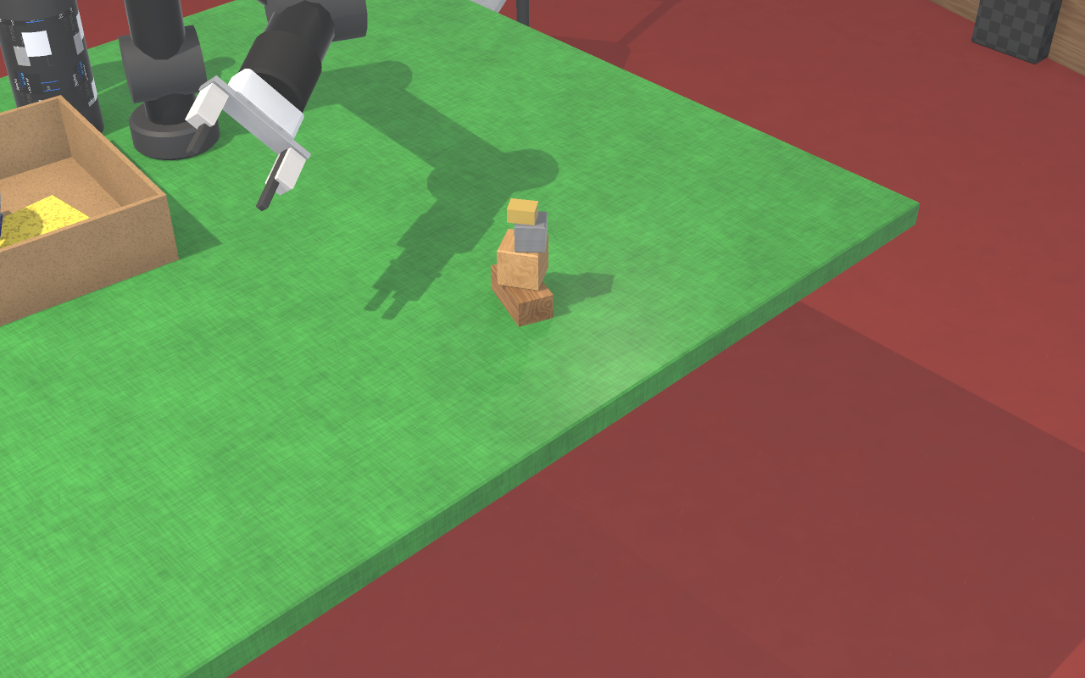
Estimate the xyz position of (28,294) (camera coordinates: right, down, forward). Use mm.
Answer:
(-479, -41, 1238)

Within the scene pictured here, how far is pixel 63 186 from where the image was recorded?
4.686 feet

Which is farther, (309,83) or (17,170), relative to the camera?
(17,170)

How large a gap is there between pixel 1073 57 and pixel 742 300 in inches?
100.25

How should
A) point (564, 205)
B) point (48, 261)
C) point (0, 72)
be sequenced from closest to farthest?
1. point (48, 261)
2. point (564, 205)
3. point (0, 72)

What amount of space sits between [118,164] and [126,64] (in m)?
0.13

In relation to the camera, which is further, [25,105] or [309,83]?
[25,105]

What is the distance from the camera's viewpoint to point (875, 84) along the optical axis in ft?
11.06

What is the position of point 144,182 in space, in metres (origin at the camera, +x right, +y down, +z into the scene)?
(-0.389, -0.153, 1.299)

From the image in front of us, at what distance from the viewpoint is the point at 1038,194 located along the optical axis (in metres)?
2.95

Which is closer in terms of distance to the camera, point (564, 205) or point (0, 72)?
point (564, 205)

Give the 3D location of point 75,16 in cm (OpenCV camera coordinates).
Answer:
(-50.6, -34.9, 143.8)

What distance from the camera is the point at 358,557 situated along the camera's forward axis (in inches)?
39.70

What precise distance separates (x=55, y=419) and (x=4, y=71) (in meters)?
2.58

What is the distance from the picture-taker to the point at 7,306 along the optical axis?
123.0cm

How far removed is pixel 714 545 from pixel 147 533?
48.72 inches

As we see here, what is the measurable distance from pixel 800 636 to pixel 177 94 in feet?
3.84

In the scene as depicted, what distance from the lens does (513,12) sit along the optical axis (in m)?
3.71

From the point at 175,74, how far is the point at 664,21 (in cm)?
242.5

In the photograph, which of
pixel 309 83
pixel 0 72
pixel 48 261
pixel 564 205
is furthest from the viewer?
pixel 0 72

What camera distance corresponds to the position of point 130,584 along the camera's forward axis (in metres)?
0.99

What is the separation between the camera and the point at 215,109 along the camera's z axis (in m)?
1.09

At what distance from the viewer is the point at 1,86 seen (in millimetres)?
1618
